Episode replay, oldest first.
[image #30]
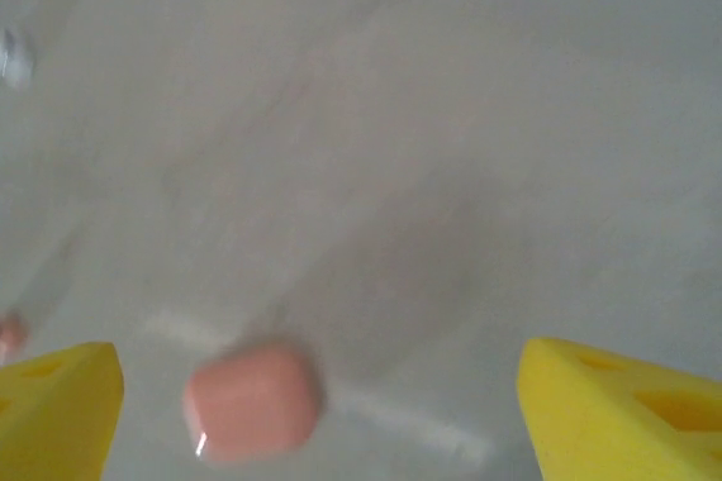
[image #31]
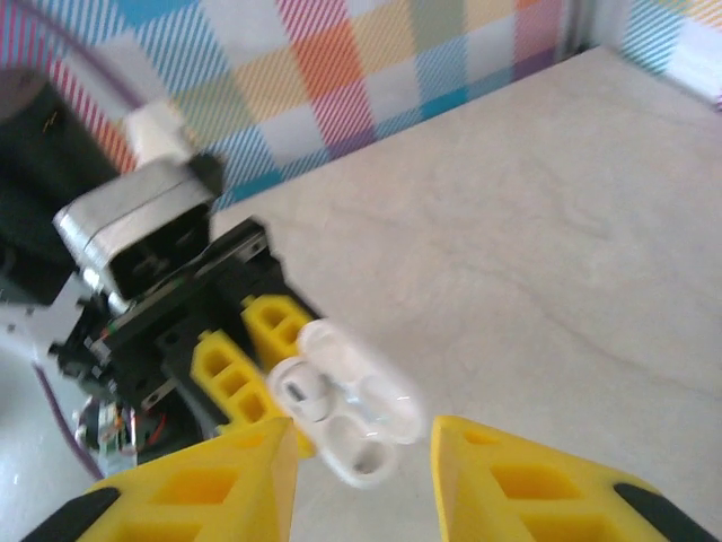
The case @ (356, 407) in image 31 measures 5cm across.
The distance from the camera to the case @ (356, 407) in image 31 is 17cm.
